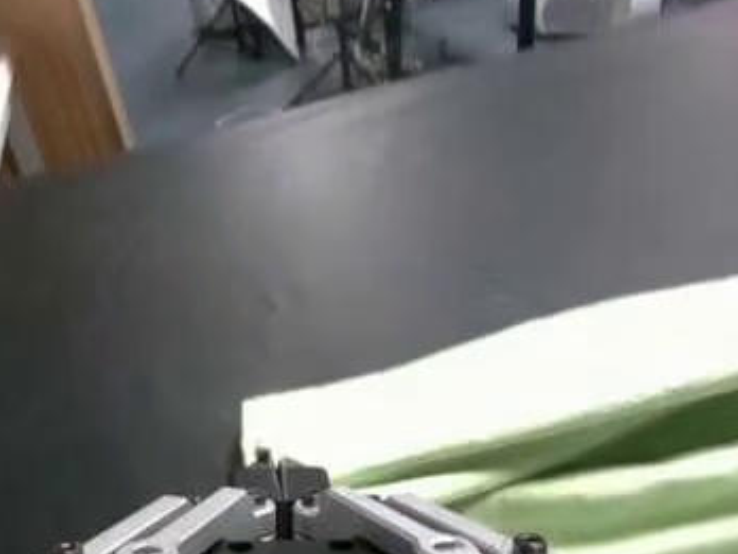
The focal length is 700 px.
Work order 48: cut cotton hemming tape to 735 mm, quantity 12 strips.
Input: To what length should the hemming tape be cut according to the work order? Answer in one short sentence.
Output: The hemming tape should be cut to 735 mm.
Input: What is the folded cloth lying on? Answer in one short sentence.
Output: The cloth is lying on the table.
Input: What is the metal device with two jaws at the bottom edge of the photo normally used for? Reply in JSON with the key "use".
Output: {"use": "gripping and holding objects"}
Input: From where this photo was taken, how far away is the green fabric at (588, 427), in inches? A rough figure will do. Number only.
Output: 11
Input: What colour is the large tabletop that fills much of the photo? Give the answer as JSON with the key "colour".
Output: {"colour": "dark grey"}
